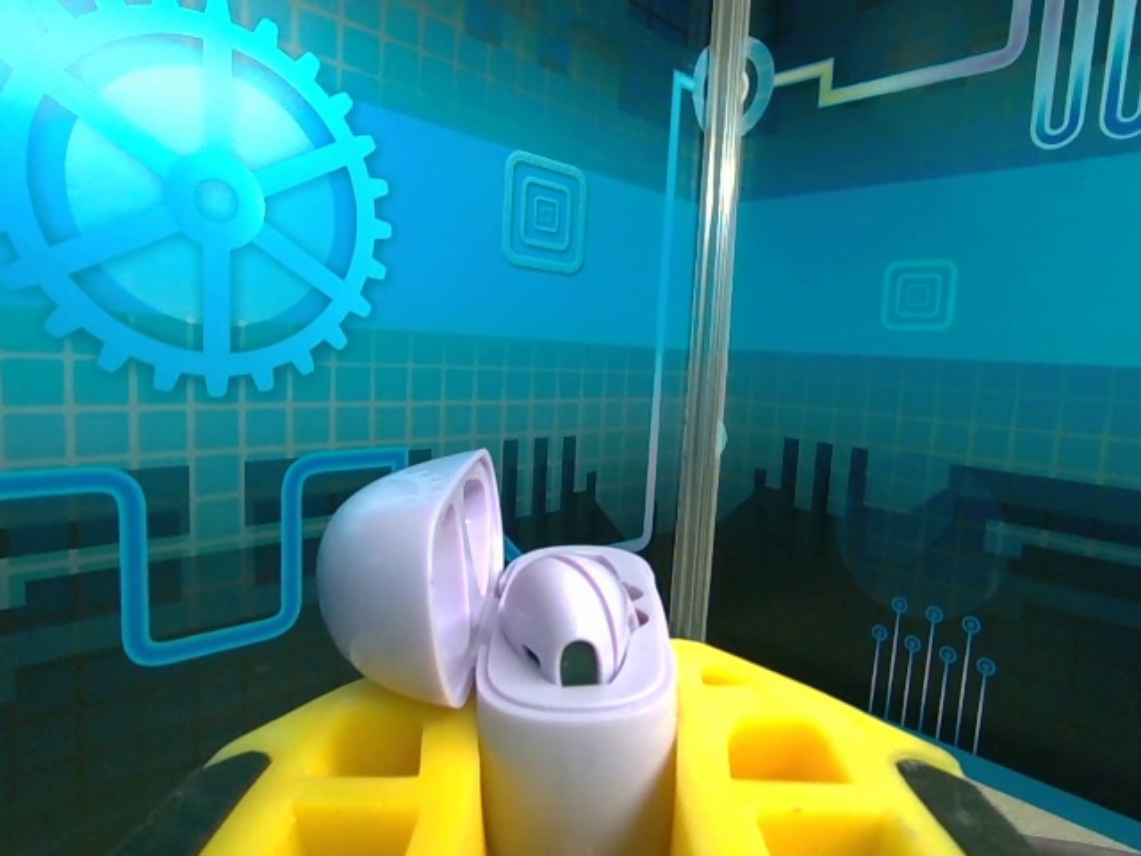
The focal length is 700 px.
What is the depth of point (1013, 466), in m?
0.69
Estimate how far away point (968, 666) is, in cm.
72.5
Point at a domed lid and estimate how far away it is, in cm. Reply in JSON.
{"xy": [410, 557], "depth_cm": 6.6}
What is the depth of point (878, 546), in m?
0.79
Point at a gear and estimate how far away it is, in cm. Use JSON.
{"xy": [223, 222], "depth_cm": 51.9}
